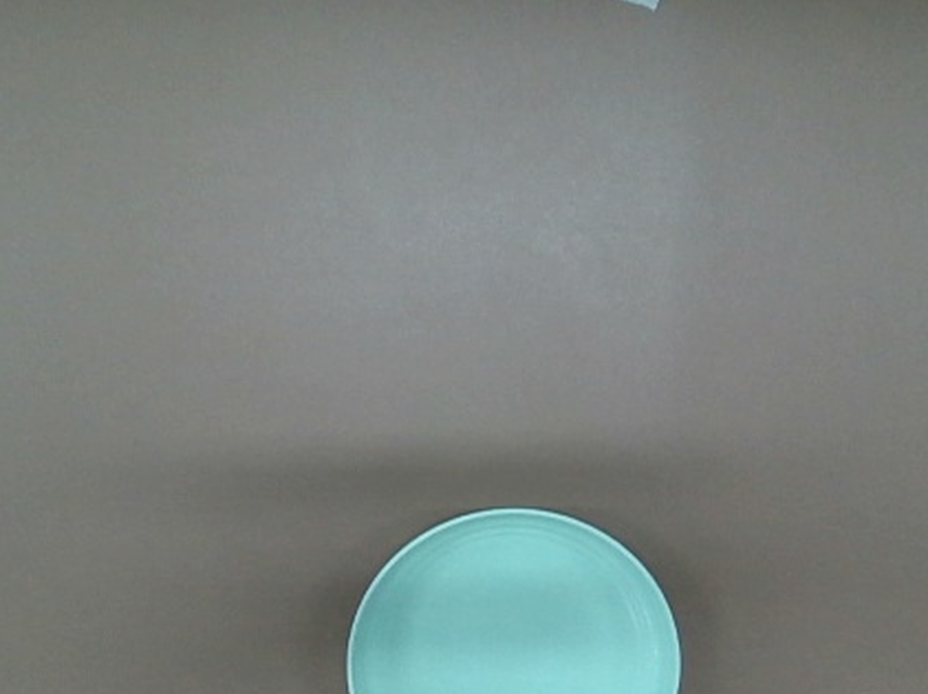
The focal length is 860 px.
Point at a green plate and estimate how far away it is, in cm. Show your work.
Pixel: (516, 646)
Edges: (349, 665), (680, 665)
Size in pixels = 680 - 349 = 331 px
Physical size ≈ 19.7 cm
Distance from the camera = focal length × physical size / size in pixels = 860 × 19.7 / 331 = 51.2 cm
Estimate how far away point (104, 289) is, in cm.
49.8
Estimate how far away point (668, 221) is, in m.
0.491
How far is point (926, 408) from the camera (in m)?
0.508
